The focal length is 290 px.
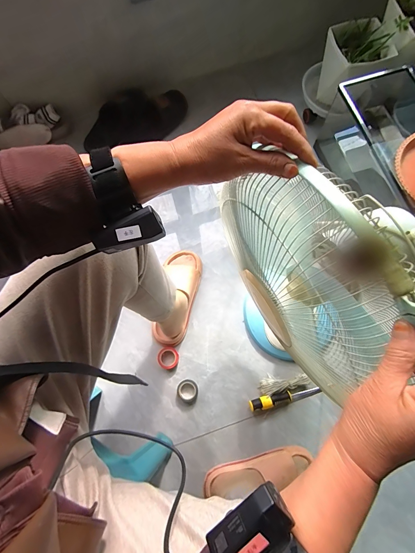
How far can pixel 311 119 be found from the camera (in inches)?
38.44

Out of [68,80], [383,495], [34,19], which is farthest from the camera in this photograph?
[68,80]

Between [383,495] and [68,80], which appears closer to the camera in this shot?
[383,495]

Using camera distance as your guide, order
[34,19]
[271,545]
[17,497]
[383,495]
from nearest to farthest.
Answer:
[17,497]
[271,545]
[383,495]
[34,19]

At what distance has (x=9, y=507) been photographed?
0.193 meters

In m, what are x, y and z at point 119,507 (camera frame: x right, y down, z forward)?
(-0.113, 0.296, 0.371)

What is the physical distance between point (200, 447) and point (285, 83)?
4.396 feet

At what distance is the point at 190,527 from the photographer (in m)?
0.332

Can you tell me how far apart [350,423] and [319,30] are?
4.314ft

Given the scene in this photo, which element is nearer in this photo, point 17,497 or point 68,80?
point 17,497

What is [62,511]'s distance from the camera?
28.6 cm

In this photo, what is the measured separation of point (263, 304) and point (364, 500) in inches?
10.67

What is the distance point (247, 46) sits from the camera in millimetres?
1017

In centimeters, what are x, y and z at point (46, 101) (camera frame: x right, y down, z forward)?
(-54.0, -58.7, 97.0)

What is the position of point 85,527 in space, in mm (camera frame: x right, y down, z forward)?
(-123, 252, 290)

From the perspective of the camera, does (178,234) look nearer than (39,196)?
No

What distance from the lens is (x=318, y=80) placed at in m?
0.916

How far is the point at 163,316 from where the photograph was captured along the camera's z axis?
0.649 m

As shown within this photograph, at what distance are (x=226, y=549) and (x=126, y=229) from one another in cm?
28.2

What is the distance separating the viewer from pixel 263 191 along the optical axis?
1.418 feet

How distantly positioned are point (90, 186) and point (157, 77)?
971mm

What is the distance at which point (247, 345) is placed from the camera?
798 mm

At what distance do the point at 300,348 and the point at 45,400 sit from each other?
361mm
